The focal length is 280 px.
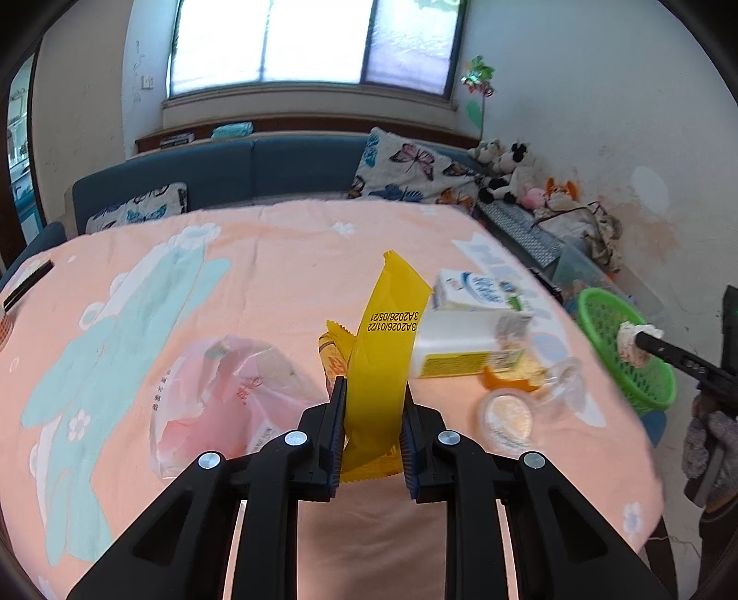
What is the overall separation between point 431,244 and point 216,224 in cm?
37.2

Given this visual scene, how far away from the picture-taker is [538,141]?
41.64 inches

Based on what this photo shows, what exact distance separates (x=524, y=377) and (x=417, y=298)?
0.219 m

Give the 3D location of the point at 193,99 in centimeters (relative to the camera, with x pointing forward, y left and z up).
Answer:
(116.4, 112.9, 138.0)

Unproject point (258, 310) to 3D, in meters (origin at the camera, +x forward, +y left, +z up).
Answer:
(0.290, 0.118, 0.004)

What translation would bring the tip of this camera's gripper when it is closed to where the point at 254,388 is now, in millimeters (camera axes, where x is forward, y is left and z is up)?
(37, 73, -13)

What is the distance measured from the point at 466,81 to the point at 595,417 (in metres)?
1.630

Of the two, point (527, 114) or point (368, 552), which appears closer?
point (368, 552)

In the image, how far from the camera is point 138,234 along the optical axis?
387 millimetres

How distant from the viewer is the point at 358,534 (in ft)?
0.475

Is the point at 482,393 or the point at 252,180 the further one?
the point at 252,180

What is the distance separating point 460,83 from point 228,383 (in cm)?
231.8

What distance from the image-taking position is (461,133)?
5.325 ft

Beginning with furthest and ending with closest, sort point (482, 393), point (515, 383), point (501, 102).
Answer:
point (501, 102), point (482, 393), point (515, 383)

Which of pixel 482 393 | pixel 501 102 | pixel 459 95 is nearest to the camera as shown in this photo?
pixel 482 393

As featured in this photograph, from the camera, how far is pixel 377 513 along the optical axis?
0.158 m

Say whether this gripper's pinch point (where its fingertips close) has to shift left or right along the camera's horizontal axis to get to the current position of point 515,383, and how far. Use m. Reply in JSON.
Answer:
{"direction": "right", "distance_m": 0.130}

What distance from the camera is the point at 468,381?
0.255 meters

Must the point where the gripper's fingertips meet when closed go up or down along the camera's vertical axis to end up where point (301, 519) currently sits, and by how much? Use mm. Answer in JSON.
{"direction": "down", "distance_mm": 101}

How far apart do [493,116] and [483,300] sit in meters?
1.669

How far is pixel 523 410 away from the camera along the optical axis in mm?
207

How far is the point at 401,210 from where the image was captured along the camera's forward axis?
0.549m

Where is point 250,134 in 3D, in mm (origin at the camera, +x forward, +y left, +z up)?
(1087, 571, 869)

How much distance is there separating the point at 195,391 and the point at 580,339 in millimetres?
449

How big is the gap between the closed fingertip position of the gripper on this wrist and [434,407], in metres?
0.125

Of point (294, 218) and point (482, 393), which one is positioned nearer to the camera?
point (482, 393)

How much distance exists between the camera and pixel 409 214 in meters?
0.541
